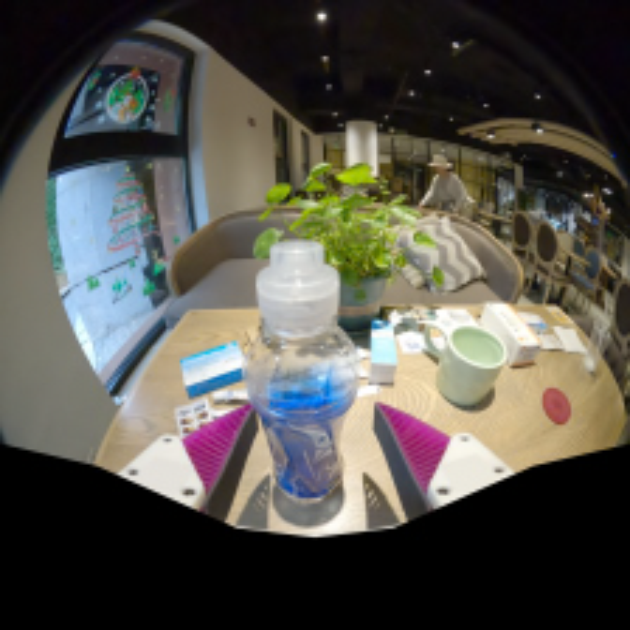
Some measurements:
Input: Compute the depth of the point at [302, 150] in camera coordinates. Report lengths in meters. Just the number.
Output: 4.333
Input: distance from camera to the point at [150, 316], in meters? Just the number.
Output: 1.110
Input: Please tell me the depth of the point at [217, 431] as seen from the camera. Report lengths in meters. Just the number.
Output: 0.105
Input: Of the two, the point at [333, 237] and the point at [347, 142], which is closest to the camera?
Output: point at [333, 237]
